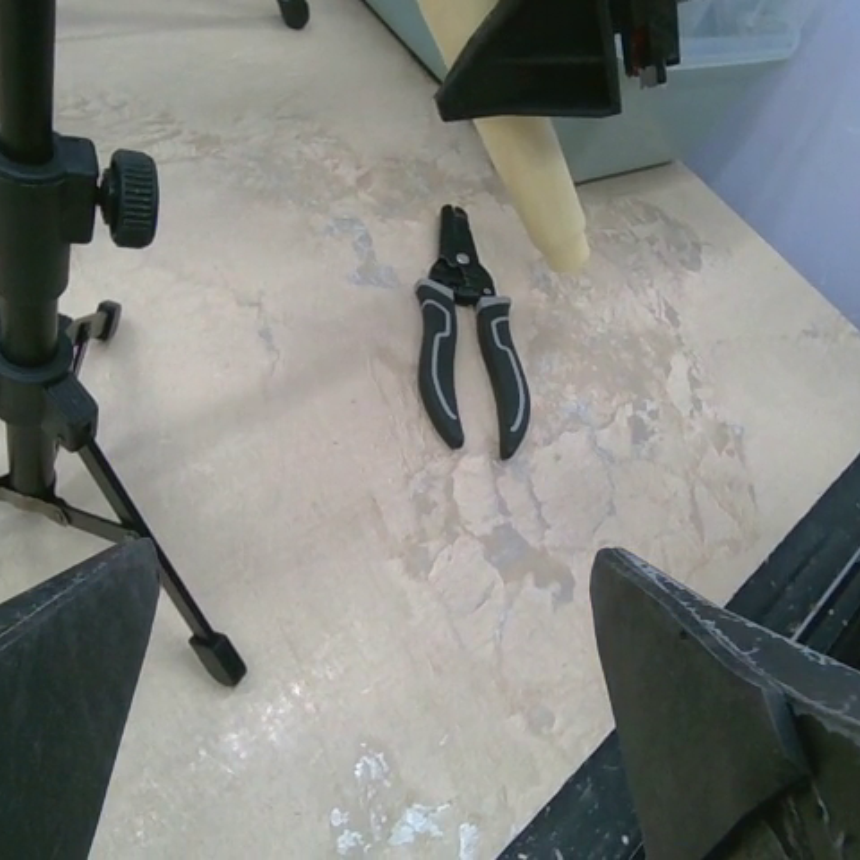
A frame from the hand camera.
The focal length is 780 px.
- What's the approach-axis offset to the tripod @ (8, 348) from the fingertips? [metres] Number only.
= 0.073
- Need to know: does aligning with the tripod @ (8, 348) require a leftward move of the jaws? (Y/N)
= Y
